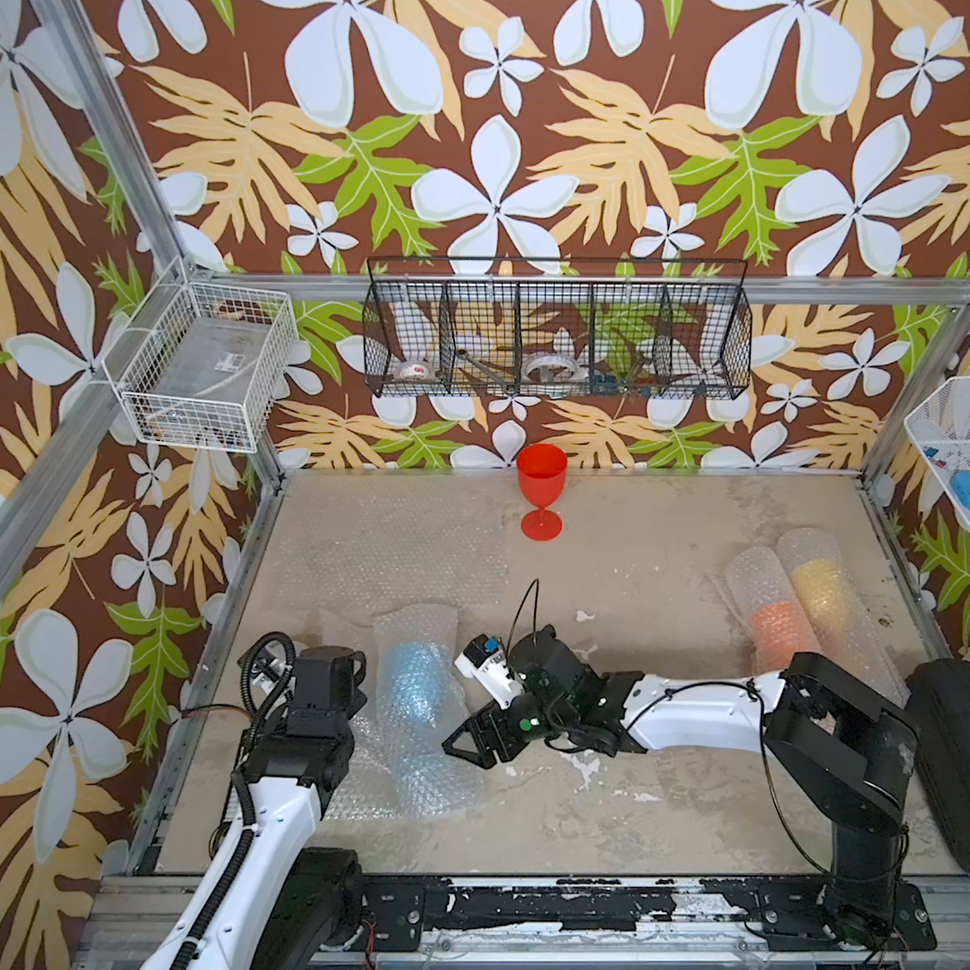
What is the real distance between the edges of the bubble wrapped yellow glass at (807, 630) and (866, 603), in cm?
9.5
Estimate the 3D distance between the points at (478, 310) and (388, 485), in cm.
40.8
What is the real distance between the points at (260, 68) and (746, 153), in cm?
61.4
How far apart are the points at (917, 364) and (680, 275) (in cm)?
46.4
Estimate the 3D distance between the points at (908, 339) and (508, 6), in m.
0.780
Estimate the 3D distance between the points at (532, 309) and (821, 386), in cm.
54.2
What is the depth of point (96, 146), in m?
0.780
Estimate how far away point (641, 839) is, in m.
0.816
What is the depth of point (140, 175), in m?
0.815
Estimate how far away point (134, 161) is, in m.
0.804
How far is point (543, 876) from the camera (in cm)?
78.7
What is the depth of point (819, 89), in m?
0.766
